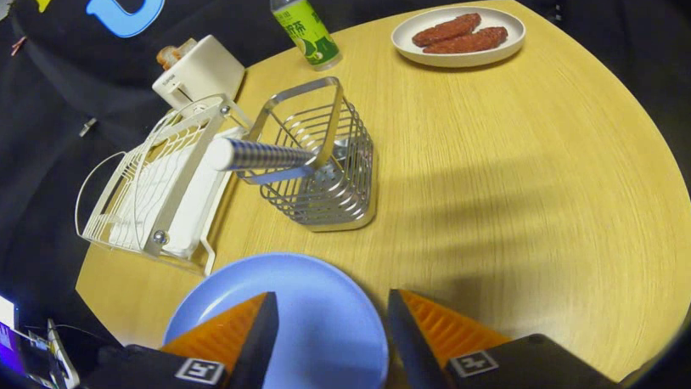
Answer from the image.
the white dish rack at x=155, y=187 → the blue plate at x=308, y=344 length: 45.9 cm
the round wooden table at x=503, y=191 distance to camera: 19.2 cm
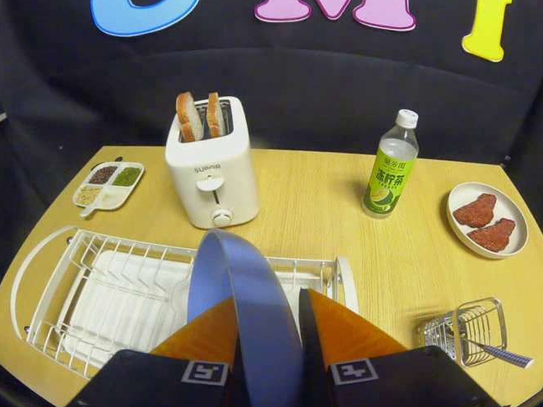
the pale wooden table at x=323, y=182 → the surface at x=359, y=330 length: 43.2 cm
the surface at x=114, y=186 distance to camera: 48.9 cm
